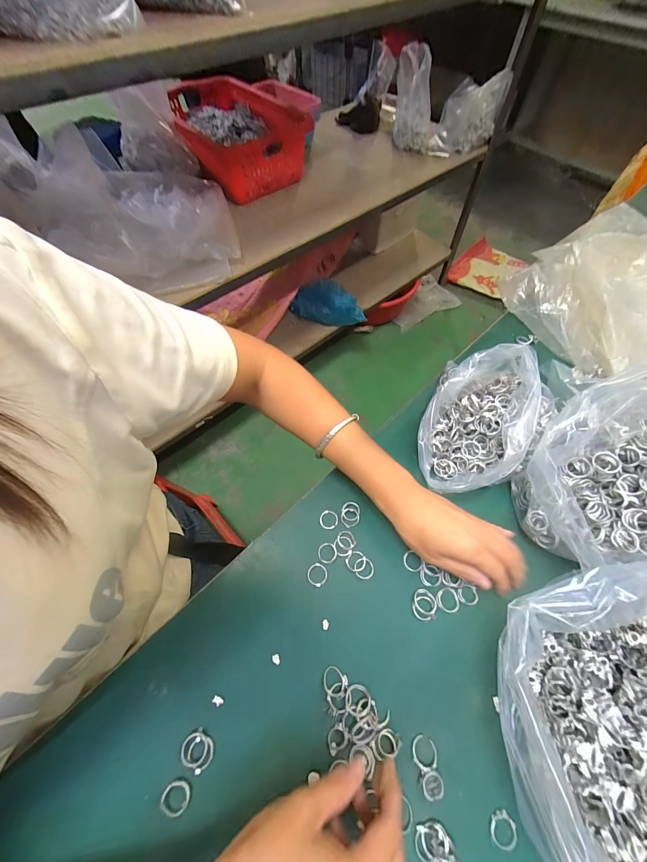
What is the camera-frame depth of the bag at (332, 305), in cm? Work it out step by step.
Opposite edges: (292, 299), (366, 320)
Real span parallel to the image plane ≈ 27.7 cm
Span in the image = √((366 − 292)² + (320 − 299)²) = 77 px
Focal length ≈ 320 px
Depth = focal length × real span ÷ span in the image = 320 × 27.7 ÷ 77 = 115.1 cm
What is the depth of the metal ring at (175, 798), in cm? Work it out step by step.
Opposite edges: (175, 779), (175, 818)
Real span parallel to the image plane ≈ 3.1 cm
Span in the image = 818 − 779 = 39 px
Depth = focal length × real span ÷ span in the image = 320 × 3.1 ÷ 39 = 25.4 cm
